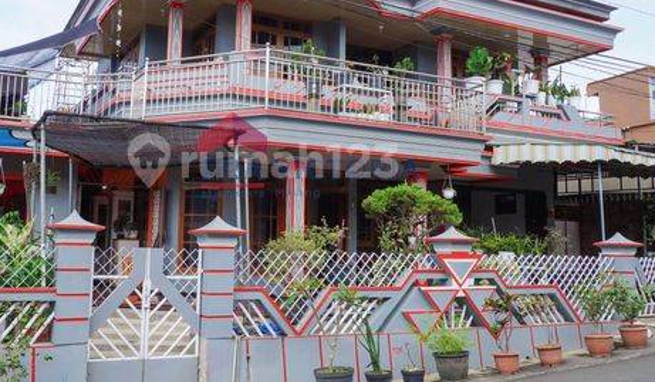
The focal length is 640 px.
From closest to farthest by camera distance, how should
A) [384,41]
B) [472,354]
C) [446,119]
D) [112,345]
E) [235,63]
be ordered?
[112,345], [472,354], [235,63], [446,119], [384,41]

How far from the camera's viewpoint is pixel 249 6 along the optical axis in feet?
37.8

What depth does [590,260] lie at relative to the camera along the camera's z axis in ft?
33.2

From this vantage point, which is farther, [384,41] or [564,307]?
[384,41]

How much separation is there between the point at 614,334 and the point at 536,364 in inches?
78.9

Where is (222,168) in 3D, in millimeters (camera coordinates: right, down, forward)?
(-1780, -383, 10713)

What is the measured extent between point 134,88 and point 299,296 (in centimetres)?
496

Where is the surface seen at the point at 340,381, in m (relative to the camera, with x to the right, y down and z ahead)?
(0.12, 1.94, 6.70)

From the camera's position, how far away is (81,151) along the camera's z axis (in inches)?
381

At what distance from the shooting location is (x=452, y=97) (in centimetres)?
1197

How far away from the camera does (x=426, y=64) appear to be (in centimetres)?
1540

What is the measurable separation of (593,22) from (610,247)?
8.14 metres

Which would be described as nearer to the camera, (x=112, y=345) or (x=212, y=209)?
(x=112, y=345)

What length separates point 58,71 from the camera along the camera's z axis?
34.6 ft

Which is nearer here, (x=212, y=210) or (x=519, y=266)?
(x=519, y=266)

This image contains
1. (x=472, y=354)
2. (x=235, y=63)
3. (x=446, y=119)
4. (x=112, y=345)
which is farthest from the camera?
(x=446, y=119)

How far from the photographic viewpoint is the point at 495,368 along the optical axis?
8449 mm

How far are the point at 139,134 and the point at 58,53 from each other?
556 cm

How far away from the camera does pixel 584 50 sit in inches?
654

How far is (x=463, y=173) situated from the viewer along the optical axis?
41.4 feet

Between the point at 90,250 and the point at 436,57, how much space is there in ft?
36.3

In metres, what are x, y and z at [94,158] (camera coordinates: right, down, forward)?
(-3.90, -0.54, 10.40)

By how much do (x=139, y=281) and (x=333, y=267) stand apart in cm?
238
